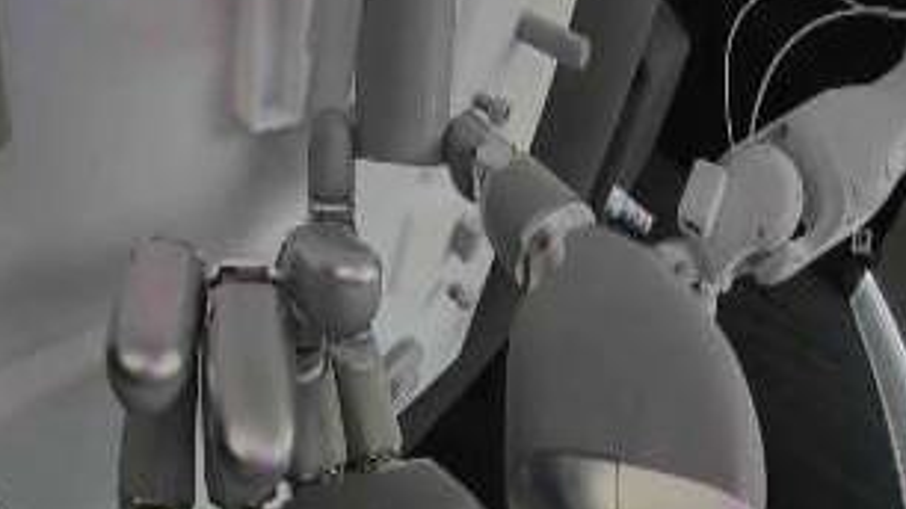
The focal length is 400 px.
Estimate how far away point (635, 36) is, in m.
0.507
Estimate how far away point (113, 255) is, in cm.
10.6
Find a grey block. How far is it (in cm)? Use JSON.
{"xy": [407, 45], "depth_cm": 11.9}
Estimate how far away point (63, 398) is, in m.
0.105
